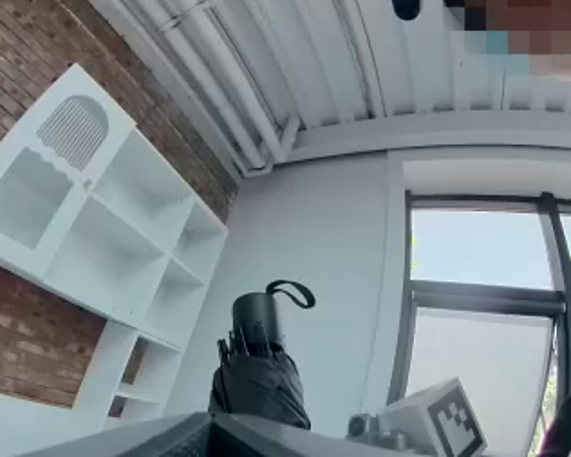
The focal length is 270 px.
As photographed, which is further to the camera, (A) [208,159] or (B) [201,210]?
(A) [208,159]

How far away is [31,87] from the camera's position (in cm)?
75.9

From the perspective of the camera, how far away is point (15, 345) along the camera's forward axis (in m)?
0.604

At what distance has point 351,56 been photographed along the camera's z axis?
1.630 meters

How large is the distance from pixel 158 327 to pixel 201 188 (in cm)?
95.5

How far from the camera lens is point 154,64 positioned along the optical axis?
1361mm

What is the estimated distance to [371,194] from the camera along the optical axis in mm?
1692

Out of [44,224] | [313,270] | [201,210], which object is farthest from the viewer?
[313,270]

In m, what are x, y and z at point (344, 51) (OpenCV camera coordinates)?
(0.389, -1.064, 1.606)

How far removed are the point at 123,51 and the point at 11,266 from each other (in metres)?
1.280

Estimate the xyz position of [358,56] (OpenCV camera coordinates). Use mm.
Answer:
(475, -1037, 1621)

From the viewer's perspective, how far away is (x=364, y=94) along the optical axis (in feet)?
5.970

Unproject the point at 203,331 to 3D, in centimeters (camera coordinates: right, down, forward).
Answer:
(-44.8, 57.6, 140.1)

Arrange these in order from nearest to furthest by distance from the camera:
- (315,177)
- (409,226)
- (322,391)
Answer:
(322,391) < (409,226) < (315,177)

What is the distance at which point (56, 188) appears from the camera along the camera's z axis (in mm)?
625

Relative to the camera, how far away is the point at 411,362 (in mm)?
1307

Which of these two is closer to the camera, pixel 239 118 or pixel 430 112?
pixel 239 118

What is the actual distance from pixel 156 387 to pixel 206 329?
0.477 metres

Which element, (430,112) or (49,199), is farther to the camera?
(430,112)

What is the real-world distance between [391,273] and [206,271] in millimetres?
907

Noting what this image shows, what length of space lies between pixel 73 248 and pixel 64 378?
0.560 meters

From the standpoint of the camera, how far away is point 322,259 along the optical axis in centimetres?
150.7

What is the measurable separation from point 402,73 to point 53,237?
1.993m
